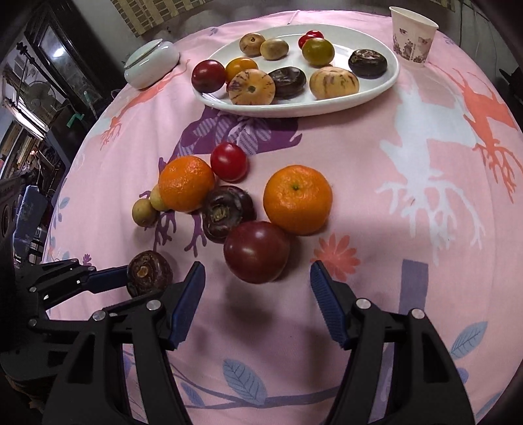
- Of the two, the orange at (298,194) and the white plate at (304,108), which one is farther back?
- The white plate is more distant.
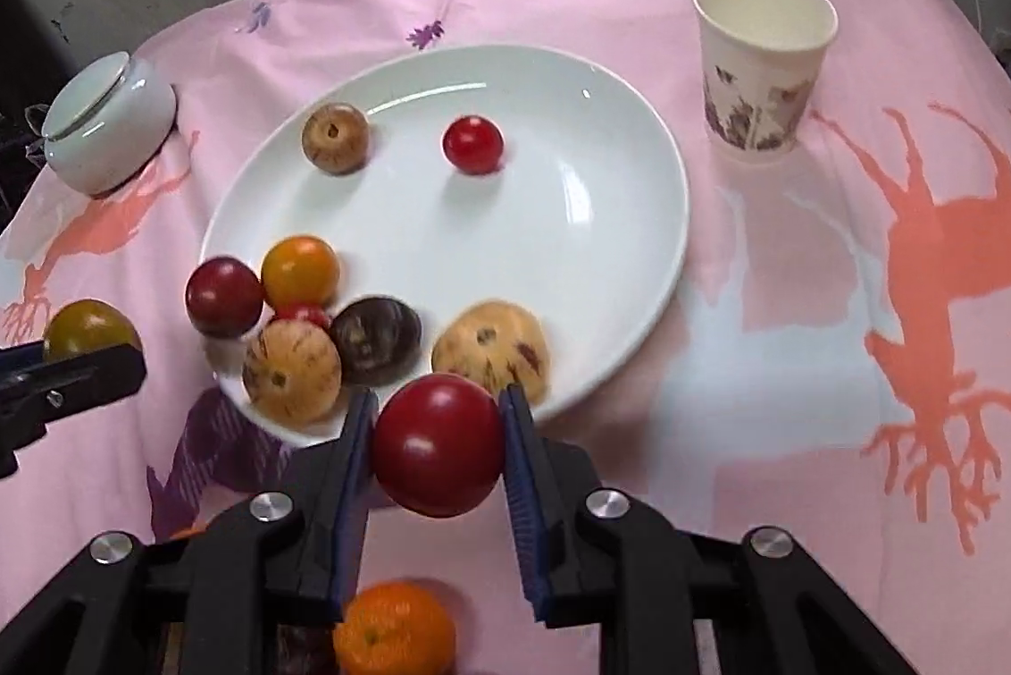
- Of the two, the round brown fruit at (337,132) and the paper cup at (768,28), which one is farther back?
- The round brown fruit is more distant.
